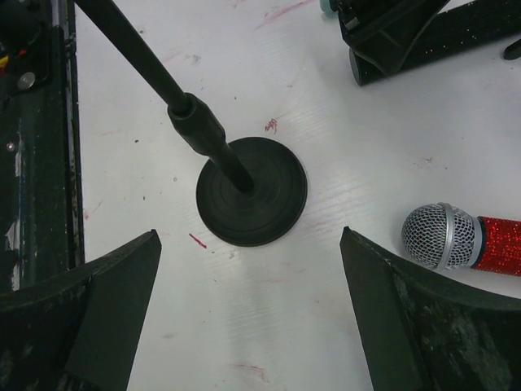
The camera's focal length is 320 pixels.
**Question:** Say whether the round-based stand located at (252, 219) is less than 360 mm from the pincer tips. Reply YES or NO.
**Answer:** YES

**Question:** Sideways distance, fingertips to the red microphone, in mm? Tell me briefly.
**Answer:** My estimate is 130 mm right.

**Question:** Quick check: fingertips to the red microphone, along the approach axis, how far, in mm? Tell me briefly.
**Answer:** Around 38 mm forward.

